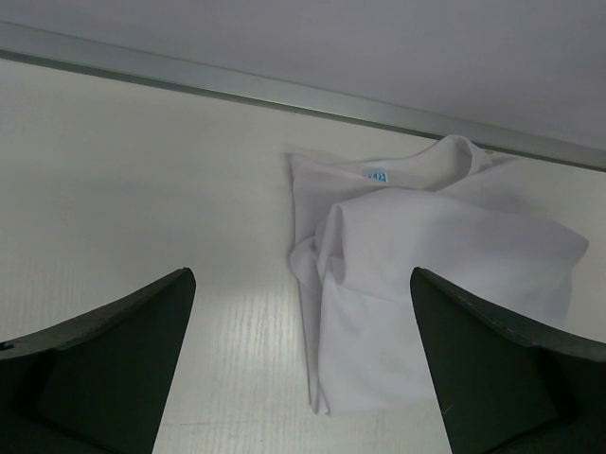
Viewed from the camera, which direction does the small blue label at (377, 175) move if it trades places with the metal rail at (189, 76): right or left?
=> Left
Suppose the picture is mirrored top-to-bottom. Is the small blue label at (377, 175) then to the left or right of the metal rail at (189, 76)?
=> Right
